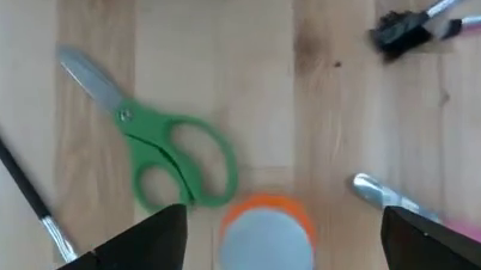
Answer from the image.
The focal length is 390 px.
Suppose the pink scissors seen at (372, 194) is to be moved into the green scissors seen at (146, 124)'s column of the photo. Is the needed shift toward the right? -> no
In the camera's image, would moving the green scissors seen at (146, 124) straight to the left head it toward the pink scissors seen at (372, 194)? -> no
